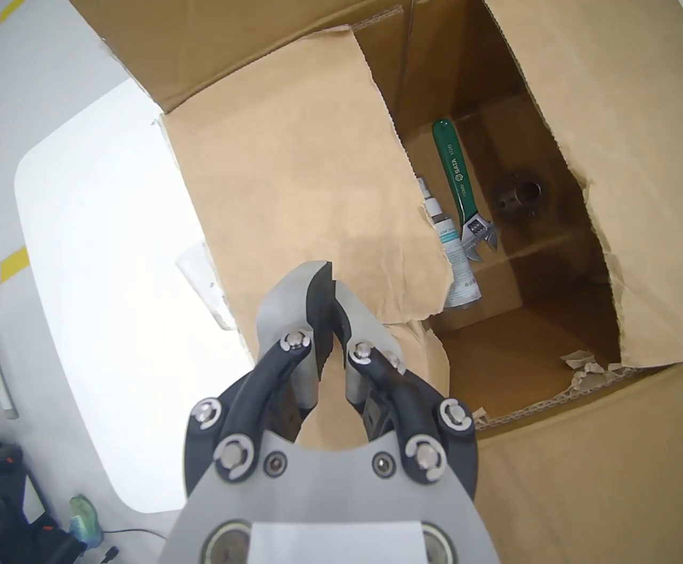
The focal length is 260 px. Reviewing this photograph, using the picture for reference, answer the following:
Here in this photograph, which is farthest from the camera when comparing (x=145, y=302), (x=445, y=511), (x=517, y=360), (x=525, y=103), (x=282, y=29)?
(x=145, y=302)

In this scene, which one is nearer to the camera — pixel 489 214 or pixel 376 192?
pixel 376 192

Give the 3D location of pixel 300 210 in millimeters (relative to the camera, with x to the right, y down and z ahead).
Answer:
(-18, -41, 142)

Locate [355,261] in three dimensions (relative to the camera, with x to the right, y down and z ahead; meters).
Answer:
(0.012, -0.012, 0.138)

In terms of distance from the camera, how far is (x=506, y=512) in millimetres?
114

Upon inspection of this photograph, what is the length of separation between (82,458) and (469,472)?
1800 millimetres

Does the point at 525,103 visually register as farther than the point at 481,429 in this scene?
Yes

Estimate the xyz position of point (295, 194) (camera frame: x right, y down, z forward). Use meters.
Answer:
(-0.021, -0.050, 0.141)

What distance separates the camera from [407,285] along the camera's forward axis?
132mm

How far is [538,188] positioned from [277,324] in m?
0.296

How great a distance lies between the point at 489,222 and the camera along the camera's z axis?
26.5 cm

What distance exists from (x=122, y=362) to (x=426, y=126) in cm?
49.0

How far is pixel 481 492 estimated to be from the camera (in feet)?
0.395

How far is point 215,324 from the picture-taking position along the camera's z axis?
0.322 m

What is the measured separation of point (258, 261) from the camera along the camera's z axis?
0.149 meters

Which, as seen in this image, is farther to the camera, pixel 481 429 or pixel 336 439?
pixel 336 439

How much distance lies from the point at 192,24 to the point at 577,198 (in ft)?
1.108

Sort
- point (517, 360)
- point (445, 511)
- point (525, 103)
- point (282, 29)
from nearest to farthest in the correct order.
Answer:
1. point (445, 511)
2. point (282, 29)
3. point (517, 360)
4. point (525, 103)

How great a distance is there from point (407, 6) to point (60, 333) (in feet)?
1.822

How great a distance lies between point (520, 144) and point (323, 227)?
10.24 inches

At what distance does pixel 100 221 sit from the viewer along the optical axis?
0.337 meters

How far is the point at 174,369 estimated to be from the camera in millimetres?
333

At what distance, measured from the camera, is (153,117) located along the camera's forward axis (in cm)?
31.8
